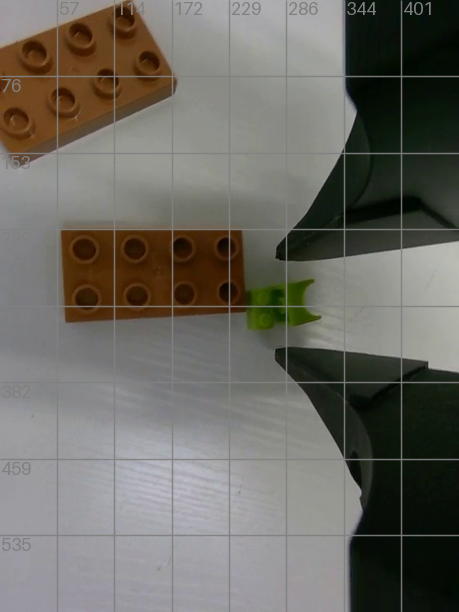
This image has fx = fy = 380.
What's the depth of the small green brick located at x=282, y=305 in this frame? 14.6 cm
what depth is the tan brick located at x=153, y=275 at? 13.1 cm
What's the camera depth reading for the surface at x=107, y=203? 13.5 cm
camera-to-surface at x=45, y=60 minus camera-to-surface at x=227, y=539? -2.8 cm
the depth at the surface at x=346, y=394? 8.2 cm
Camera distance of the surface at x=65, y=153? 13.1 cm
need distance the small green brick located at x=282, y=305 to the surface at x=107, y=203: 7.5 cm
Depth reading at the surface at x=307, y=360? 11.9 cm
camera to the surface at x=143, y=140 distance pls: 13.8 cm
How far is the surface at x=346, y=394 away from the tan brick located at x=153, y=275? 7.7 cm
